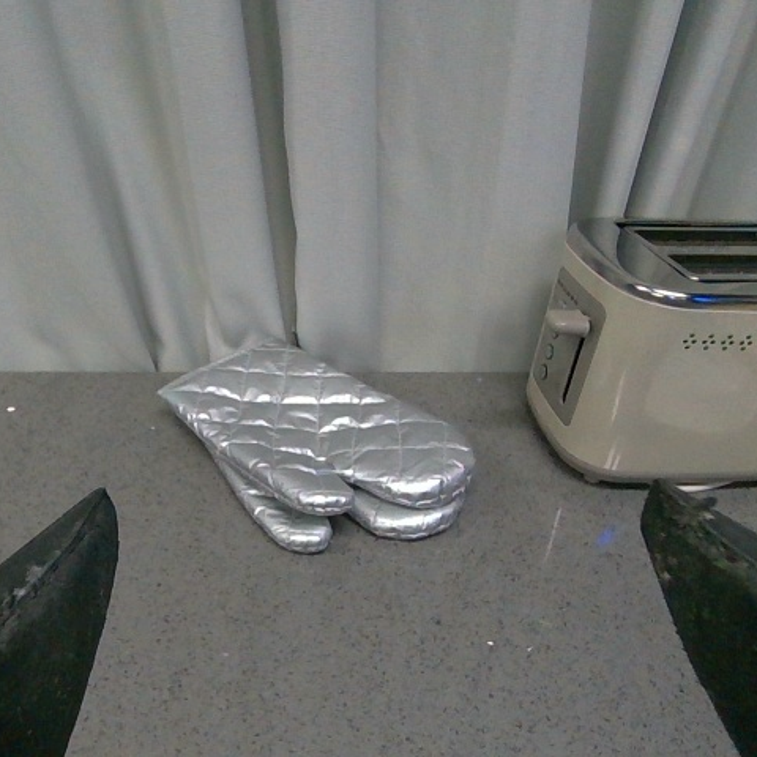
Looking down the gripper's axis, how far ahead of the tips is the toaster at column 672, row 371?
32.6 cm
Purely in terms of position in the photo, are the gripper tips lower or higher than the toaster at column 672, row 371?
Lower
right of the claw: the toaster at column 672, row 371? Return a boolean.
True
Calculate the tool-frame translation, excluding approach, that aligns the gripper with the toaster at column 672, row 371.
Right: 25.6 cm and down: 15.3 cm
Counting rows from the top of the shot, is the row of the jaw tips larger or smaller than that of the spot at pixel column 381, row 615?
Smaller
